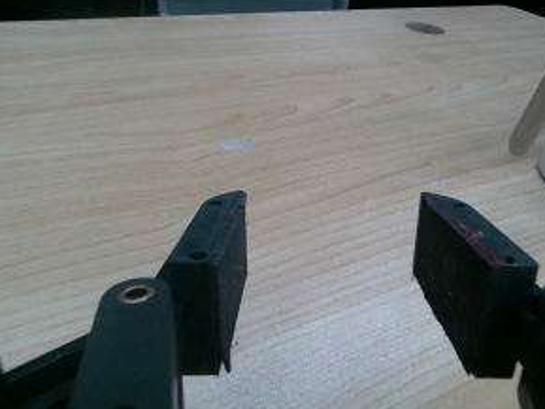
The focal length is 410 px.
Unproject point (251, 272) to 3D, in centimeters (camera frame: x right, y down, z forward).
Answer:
(-0.9, 2.9, 17.8)

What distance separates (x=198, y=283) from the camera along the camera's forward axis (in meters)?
0.074

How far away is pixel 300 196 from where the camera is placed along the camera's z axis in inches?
8.66

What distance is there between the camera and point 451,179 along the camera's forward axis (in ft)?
0.793

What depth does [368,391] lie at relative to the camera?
139 millimetres

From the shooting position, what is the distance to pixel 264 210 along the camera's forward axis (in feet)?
0.689

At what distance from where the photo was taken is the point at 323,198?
0.220m

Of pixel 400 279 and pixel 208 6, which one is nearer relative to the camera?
pixel 400 279

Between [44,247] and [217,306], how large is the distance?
13.9 cm

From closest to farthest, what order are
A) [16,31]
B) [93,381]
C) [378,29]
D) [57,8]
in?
1. [93,381]
2. [16,31]
3. [378,29]
4. [57,8]

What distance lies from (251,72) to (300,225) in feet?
0.623

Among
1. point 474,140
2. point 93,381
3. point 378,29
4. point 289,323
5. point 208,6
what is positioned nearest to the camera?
point 93,381

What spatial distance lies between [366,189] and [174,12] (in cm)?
153.7

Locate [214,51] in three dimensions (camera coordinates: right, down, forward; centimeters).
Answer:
(-5.3, -14.0, 37.7)

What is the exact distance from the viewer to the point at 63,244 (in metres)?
0.184

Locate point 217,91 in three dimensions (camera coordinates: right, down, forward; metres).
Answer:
(-0.041, -0.086, 0.313)

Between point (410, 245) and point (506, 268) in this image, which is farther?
point (410, 245)

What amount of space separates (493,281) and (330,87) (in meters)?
0.286

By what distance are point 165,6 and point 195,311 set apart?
1.641 meters

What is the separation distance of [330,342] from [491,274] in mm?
95

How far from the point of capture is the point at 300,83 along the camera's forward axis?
1.098ft

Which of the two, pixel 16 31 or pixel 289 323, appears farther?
pixel 16 31

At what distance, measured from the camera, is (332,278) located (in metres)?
0.178
